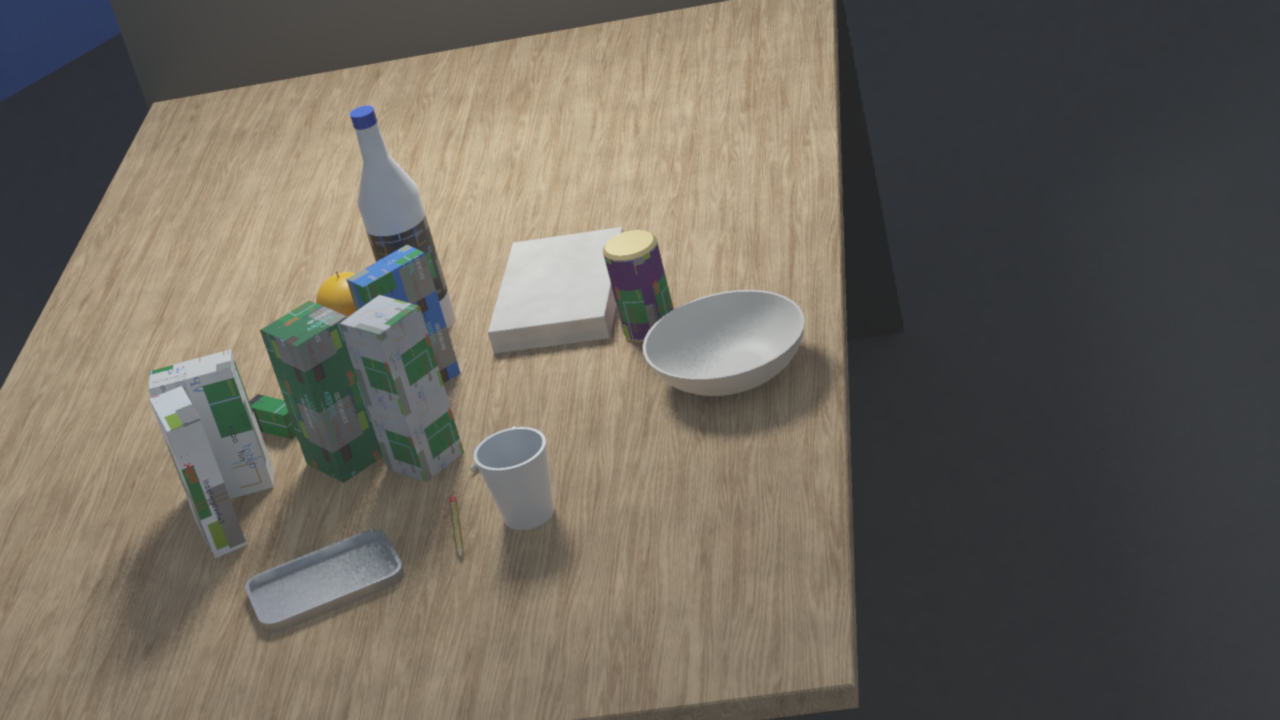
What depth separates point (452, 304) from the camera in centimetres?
298.9

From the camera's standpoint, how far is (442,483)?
263.8cm

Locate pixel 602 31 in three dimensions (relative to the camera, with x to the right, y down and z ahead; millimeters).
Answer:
(-58, -508, 3631)

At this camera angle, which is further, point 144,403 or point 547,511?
point 144,403

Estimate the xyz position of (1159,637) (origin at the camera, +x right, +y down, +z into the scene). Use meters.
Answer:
(0.694, 0.371, 3.136)

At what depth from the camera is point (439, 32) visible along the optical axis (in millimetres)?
3683

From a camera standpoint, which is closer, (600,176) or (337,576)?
(337,576)

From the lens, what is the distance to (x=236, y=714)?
2358mm

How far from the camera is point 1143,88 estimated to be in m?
4.48

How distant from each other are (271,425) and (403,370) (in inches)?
11.32

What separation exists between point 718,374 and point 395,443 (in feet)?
1.24

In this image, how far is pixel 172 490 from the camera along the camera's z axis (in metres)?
2.75

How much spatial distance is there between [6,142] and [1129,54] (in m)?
2.59

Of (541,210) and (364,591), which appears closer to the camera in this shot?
(364,591)

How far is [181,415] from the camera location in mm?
2544

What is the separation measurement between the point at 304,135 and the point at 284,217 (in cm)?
26.6

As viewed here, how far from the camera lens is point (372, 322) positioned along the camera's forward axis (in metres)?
2.57

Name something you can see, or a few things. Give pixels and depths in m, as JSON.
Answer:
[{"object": "box", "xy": [554, 293], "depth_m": 2.888}]
